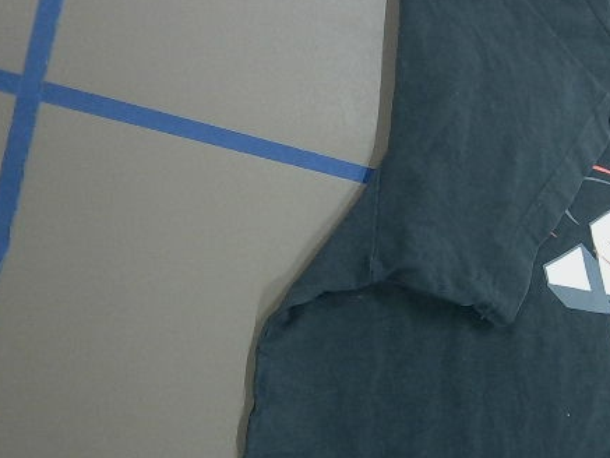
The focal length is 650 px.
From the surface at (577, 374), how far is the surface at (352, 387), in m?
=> around 0.168 metres
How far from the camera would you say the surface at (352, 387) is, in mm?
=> around 358 millimetres
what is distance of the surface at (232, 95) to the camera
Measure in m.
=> around 0.349 metres
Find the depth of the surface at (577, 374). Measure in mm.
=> around 419 millimetres
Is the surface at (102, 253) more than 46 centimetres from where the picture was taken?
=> no
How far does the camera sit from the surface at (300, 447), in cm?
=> around 34.4 centimetres
